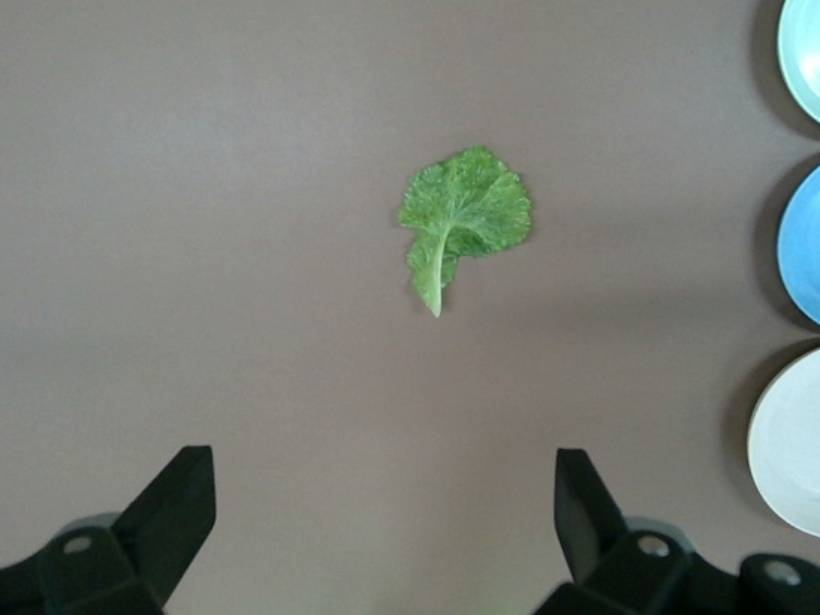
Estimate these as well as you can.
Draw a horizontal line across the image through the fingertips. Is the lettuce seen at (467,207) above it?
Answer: Yes
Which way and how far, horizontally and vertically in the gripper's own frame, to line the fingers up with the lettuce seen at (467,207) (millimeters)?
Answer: Right 56 mm, up 80 mm
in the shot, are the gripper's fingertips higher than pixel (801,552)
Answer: Yes
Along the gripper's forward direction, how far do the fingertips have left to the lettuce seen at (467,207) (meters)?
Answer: Approx. 0.43 m
